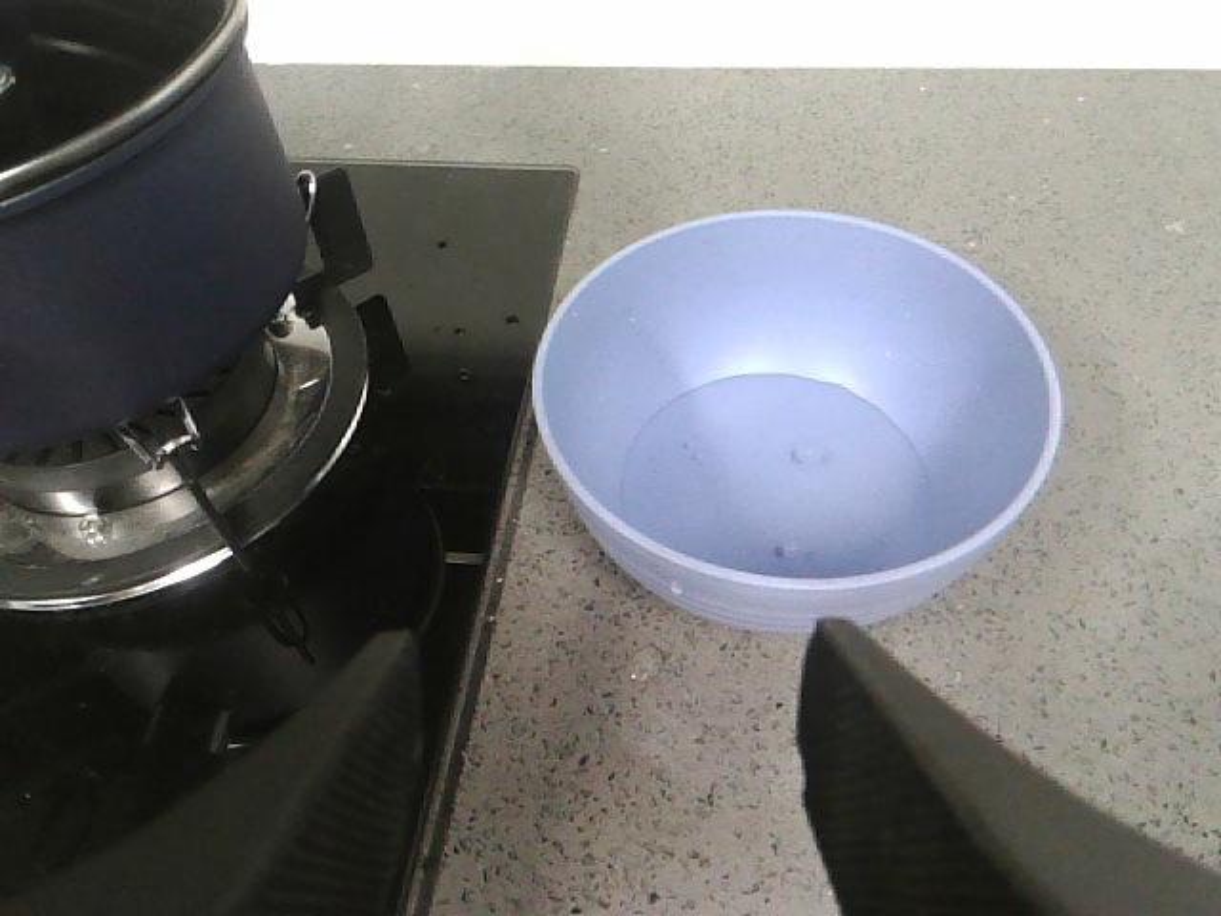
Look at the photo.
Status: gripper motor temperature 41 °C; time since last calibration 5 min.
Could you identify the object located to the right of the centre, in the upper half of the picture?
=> It is an empty, light blue, round bowl.
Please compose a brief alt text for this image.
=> A gripper reaches towards a light blue bowl on a speckled grey countertop beside a gas stove holding a dark blue pot.
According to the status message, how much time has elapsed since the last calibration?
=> 5 minutes
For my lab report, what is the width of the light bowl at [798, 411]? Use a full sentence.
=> Width-wise, the light bowl at [798, 411] comes in at 14 centimeters.
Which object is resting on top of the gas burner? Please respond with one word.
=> Pot
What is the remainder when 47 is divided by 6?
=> The remainder when 47 is divided by 6 is 5.
